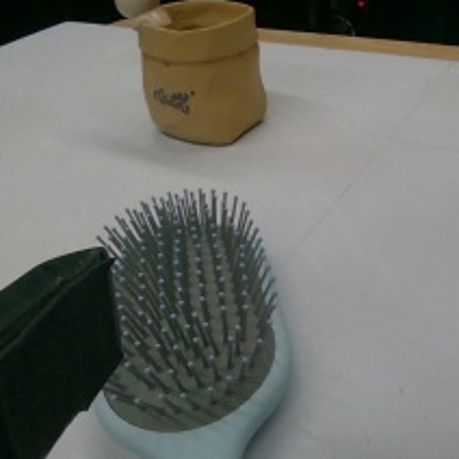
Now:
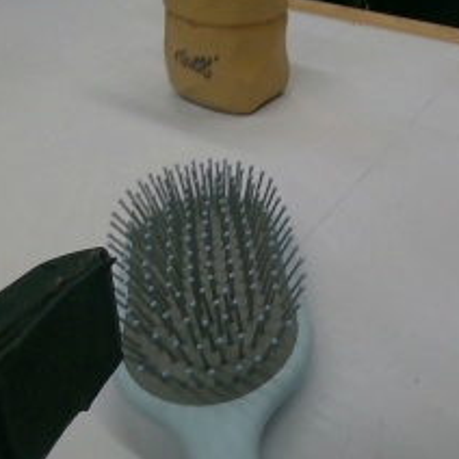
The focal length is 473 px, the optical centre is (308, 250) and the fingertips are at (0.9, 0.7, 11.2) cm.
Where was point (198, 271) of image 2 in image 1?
[173, 298]
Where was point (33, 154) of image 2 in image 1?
[21, 201]
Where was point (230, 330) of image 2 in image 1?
[204, 353]
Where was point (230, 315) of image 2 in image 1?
[204, 338]
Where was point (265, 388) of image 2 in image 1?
[243, 409]
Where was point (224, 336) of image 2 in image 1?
[198, 360]
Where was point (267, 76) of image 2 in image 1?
[243, 106]
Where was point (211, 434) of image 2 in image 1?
out of view
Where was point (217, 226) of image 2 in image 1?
[192, 253]
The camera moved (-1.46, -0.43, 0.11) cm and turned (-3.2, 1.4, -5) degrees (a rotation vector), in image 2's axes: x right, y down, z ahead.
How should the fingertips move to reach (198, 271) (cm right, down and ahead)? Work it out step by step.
Match in image 1: (173, 298)
Lens distortion: small
Corrected for the turn = (173, 298) rotated by (3.2, -1.4, 5) degrees = (158, 259)
Shift in x = 158 - 198 = -40 px
Pixels from centre = 158 - 308 = -150 px
Depth = (focal length × move right - pixels from centre × move ahead) / shift = (473 × (-1.46) - (-150) × 0.11) / (-40) = (-690.58 - (-16.5)) / (-40) = -674.08 / (-40) = 16.9 cm
Right of the camera = (x - centre x) × depth / focal length = (198 - 308) × 16.9 / 473 = -3.9 cm
Down from the camera = (y - centre y) × depth / focal length = (271 - 250) × 16.9 / 473 = 0.8 cm
From the fingertips = (right, down, depth) - fingertips = (-3.9, 0.8, 16.9) - (0.9, 0.7, 11.2) = (-4.8, 0.1, 5.7) cm
Is that point where the fingertips would close? no
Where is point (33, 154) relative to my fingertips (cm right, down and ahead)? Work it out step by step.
Match in image 1: (21, 201)
Lens distortion: small
Corrected for the turn = (21, 201) rotated by (3.2, -1.4, 5) degrees = (9, 147)
Shift in x = 9 - 33 = -24 px
Pixels from centre = 9 - 308 = -299 px
Depth = (focal length × move right - pixels from centre × move ahead) / shift = (473 × (-1.46) - (-299) × 0.11) / (-24) = (-690.58 - (-32.89)) / (-24) = -657.69 / (-24) = 27.4 cm
Right of the camera ≈ -16.1 cm
Down from the camera ≈ -5.6 cm
From the fingertips = (right, down, depth) - fingertips = (-16.1, -5.6, 27.4) - (0.9, 0.7, 11.2) = (-17.0, -6.3, 16.2) cm
Is that point where the fingertips would close? no
